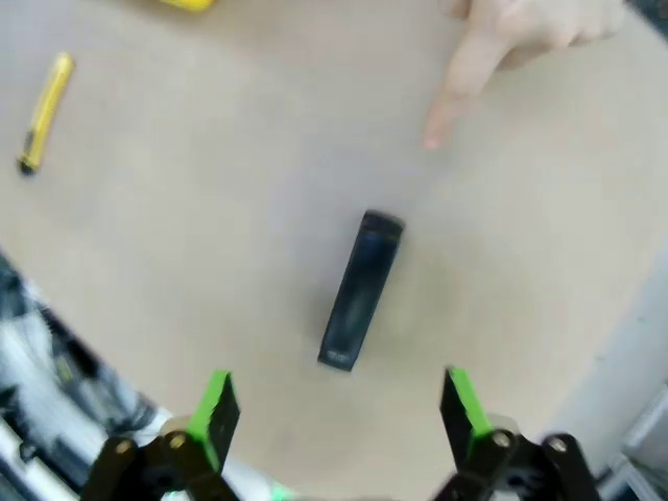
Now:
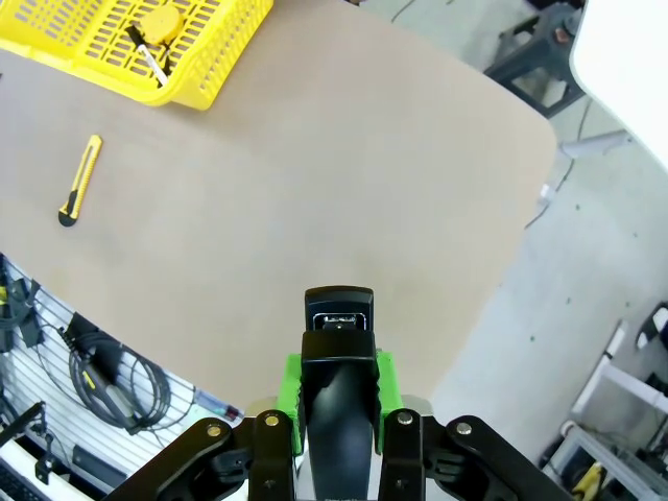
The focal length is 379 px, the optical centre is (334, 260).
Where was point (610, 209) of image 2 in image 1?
out of view
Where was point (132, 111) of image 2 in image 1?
[112, 21]
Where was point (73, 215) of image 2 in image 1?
[30, 163]
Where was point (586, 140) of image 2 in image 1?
out of view
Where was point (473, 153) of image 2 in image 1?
[614, 104]
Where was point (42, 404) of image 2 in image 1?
[16, 388]
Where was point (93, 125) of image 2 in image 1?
[67, 45]
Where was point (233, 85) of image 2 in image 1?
out of view
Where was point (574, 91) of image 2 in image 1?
out of view
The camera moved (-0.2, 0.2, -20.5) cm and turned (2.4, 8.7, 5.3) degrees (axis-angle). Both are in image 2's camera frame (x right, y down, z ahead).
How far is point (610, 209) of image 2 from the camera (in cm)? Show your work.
In image 1: out of view, so can't triangulate
Depth ~ 147.8 cm
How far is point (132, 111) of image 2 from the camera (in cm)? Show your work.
In image 1: (112, 21)
Lens distortion: too large to triangulate
Depth ~ 46.5 cm
